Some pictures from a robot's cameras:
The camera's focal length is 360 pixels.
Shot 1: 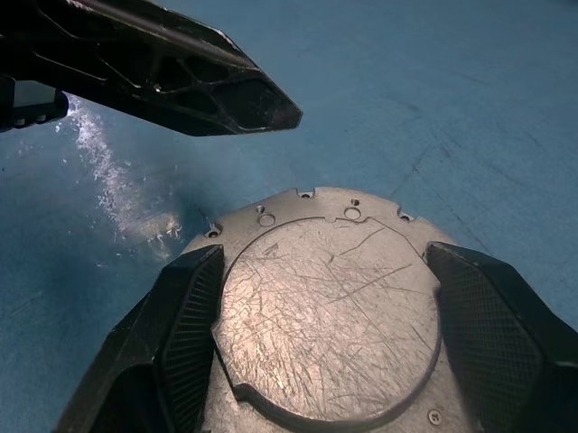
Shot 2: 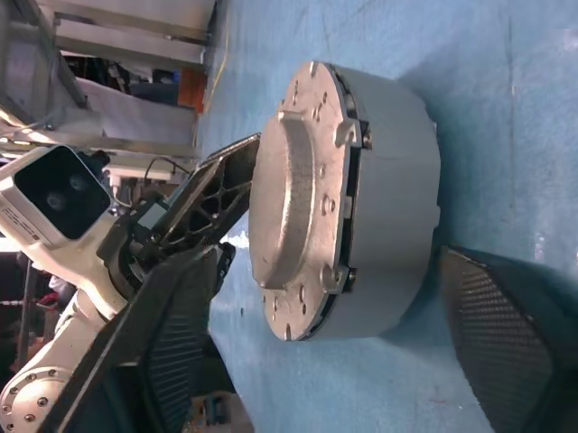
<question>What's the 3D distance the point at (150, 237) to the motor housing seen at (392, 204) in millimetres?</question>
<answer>121 millimeters</answer>
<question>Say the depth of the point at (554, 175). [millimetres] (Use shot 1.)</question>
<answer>190 millimeters</answer>
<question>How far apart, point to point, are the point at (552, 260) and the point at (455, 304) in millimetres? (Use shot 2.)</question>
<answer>23 millimeters</answer>
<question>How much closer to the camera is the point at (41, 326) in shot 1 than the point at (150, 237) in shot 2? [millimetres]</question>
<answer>41 millimeters</answer>
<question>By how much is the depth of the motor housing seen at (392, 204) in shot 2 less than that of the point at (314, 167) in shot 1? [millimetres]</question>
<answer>100 millimeters</answer>
